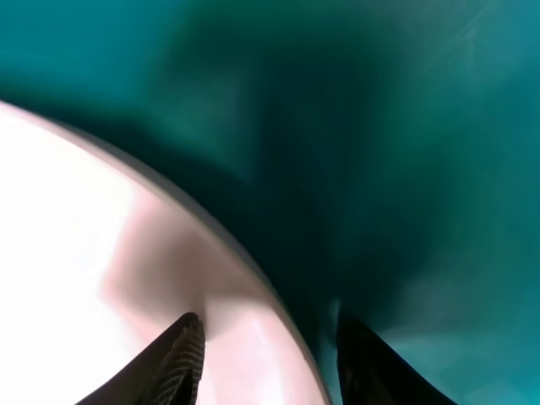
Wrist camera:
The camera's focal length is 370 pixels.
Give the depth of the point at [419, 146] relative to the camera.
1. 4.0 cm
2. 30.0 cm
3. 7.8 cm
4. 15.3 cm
3.
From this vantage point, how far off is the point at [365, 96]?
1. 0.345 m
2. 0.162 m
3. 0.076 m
3.
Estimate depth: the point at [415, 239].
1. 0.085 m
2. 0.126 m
1.
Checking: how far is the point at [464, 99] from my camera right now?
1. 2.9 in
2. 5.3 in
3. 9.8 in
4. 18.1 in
1.
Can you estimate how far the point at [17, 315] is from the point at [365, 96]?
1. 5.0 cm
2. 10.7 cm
2.
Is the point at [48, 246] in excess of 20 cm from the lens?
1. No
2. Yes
1.
